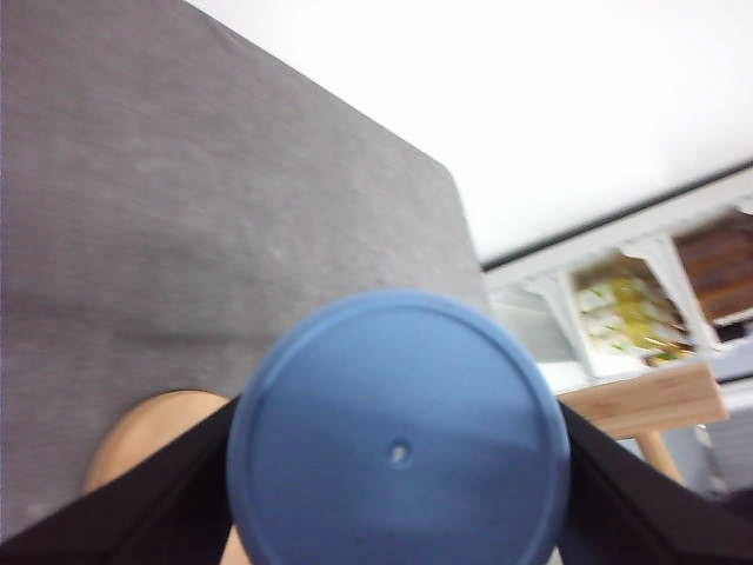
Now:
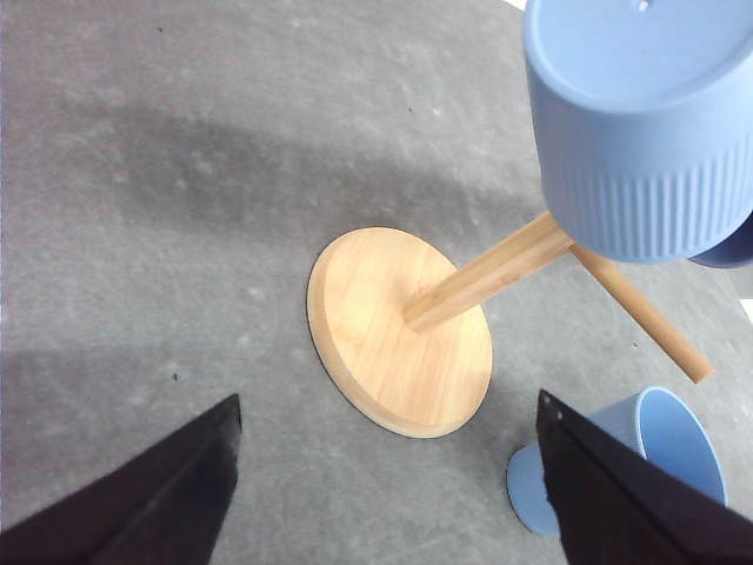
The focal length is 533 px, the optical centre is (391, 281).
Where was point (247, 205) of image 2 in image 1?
[46, 398]
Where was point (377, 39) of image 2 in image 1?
[229, 174]
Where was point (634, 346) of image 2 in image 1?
hidden
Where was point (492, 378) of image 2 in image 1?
hidden
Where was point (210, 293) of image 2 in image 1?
out of view
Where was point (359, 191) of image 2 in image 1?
[178, 358]
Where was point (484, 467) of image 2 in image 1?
out of view
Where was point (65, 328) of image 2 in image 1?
out of view
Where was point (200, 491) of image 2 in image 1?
on the gripper
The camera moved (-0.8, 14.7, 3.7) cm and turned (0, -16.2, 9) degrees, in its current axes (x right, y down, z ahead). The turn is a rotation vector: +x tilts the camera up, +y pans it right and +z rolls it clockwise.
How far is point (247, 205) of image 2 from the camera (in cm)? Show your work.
Match in image 1: (46, 398)
Lens distortion: small
Corrected for the turn = (46, 398) rotated by (0, 16.2, -9) degrees = (249, 419)
Parallax in y = 419 − 205 = 214 px
Pixels from centre = 419 − 281 = 138 px
Depth = (focal length × move down − pixels from centre × move ahead) / parallax = (533 × 14.7 − 138 × 3.7) / 214 = (7835.1 − 510.6) / 214 = 7324.5 / 214 = 34.2 cm
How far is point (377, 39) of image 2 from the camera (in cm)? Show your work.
Match in image 1: (229, 174)
Lens distortion: small
Corrected for the turn = (229, 174) rotated by (0, 16.2, -9) degrees = (370, 193)
Parallax in y = 193 − 39 = 154 px
Pixels from centre = 193 − 281 = -88 px
Depth = (focal length × move down − pixels from centre × move ahead) / parallax = (533 × 14.7 − (-88) × 3.7) / 154 = (7835.1 − (-325.6)) / 154 = 8160.7 / 154 = 53.0 cm
